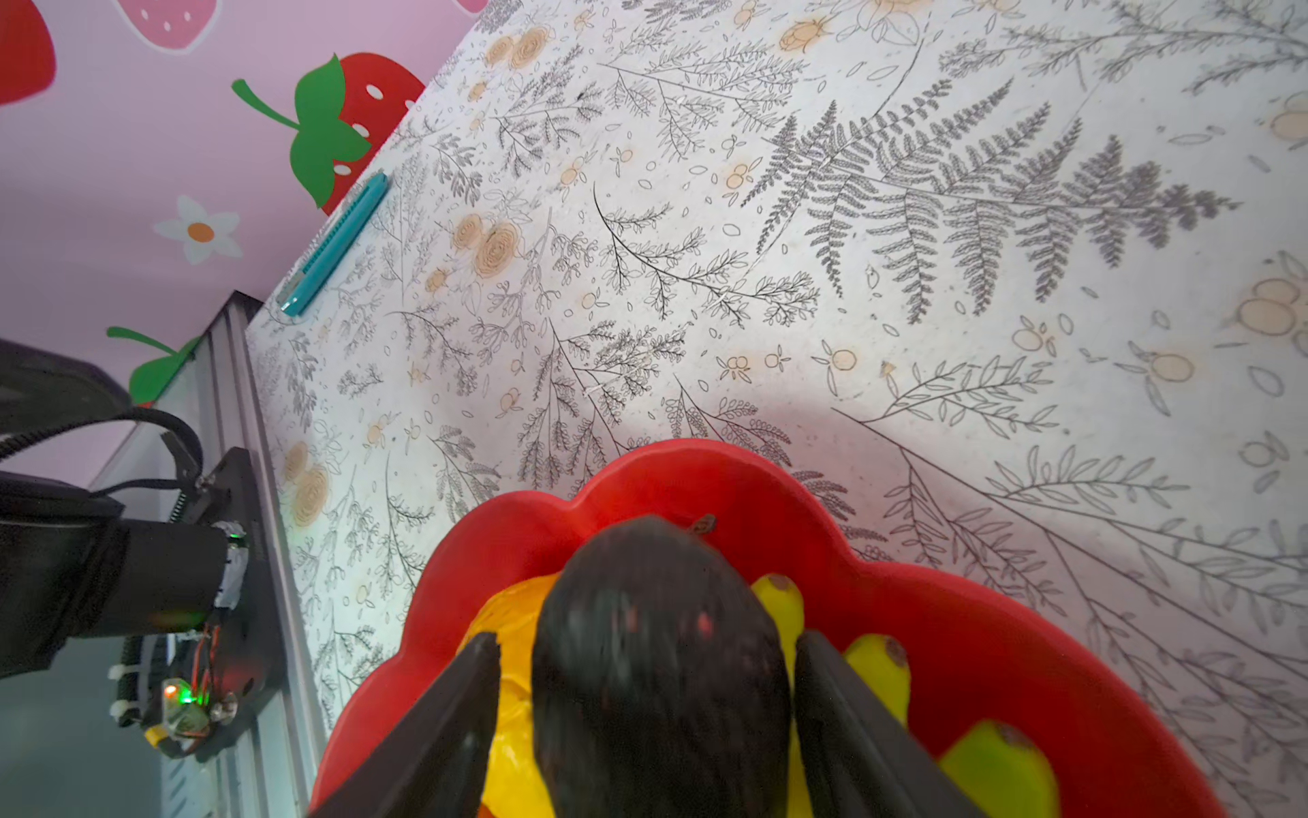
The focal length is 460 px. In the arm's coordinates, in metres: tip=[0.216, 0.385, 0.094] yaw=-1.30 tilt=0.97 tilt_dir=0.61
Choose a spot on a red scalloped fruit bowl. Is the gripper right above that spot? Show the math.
Red scalloped fruit bowl: at (992, 639)
Where the gripper would land: (648, 662)
Offset right in the picture ~ 0.065 m
Offset up in the picture ~ 0.005 m
Picture right, in the arm's axes = (cos(yaw), sin(yaw)) = (cos(-1.30), sin(-1.30)) = (0.267, -0.964)
Picture up, in the arm's axes = (-sin(yaw), cos(yaw)) = (0.964, 0.267)
Move = offset right * picture right + offset up * picture up = 0.065 * (0.267, -0.964) + 0.005 * (0.964, 0.267) = (0.022, -0.061) m
Target = tip + move = (0.216, 0.385) + (0.022, -0.061) = (0.238, 0.324) m
Distance to move = sqrt(0.022**2 + (-0.061)**2) = 0.065 m
Lined up (within 0.02 m)? 0.065 >= 0.02, so no
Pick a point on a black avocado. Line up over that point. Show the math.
Black avocado: at (659, 659)
Where the gripper would land: (648, 662)
Offset right in the picture ~ 0.009 m
Offset up in the picture ~ 0.002 m
Picture right, in the arm's axes = (cos(yaw), sin(yaw)) = (cos(-1.30), sin(-1.30)) = (0.267, -0.964)
Picture up, in the arm's axes = (-sin(yaw), cos(yaw)) = (0.964, 0.267)
Move = offset right * picture right + offset up * picture up = 0.009 * (0.267, -0.964) + 0.002 * (0.964, 0.267) = (0.004, -0.008) m
Target = tip + move = (0.216, 0.385) + (0.004, -0.008) = (0.220, 0.377) m
Distance to move = sqrt(0.004**2 + (-0.008)**2) = 0.009 m
Lined up already (within 0.02 m)? 0.009 < 0.02, so yes
